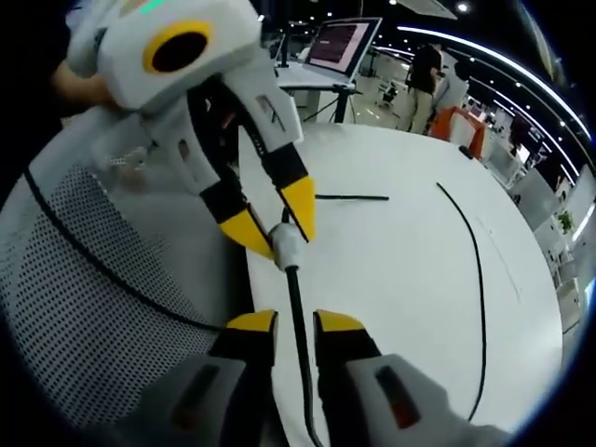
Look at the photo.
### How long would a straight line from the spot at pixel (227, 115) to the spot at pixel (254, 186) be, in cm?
About 22.1 centimetres.

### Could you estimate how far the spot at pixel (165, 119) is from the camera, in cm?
About 7.9 centimetres.

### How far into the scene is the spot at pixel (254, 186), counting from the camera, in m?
About 0.337 metres.

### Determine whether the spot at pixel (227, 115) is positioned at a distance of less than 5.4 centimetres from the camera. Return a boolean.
False

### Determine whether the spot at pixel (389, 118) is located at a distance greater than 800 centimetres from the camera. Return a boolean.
False

